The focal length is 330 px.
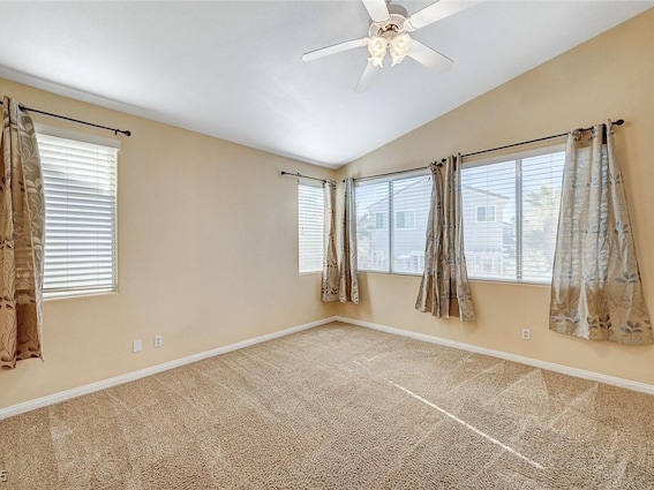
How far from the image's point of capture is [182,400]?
2.63m

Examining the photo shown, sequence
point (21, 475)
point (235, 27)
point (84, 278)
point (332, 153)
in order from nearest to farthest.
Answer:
1. point (21, 475)
2. point (235, 27)
3. point (84, 278)
4. point (332, 153)

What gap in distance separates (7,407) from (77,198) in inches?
65.6

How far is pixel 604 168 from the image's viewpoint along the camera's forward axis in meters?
3.00

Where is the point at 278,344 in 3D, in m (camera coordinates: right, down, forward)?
(-0.62, 1.25, 4.08)

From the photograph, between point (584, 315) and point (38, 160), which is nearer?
point (38, 160)

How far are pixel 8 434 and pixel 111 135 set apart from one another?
7.90ft

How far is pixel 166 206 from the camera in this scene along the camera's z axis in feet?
10.6

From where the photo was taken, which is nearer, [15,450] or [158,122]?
[15,450]

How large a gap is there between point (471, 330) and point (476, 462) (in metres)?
2.10

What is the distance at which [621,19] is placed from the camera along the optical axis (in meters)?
2.93

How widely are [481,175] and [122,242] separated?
12.6 ft

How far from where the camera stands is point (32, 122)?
7.76 feet

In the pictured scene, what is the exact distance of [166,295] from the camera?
3241 millimetres

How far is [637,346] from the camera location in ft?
9.69

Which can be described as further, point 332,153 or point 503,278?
point 332,153

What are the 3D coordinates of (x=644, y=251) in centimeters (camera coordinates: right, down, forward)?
(269, 6, 291)

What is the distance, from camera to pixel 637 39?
9.64 ft

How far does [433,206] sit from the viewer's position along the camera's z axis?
158 inches

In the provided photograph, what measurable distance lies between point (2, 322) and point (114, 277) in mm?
847

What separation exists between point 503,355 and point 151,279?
3.78 m

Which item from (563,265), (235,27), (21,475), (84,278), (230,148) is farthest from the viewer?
(230,148)

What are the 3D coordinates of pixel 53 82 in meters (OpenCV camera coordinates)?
(-2.14, -1.27, 2.44)
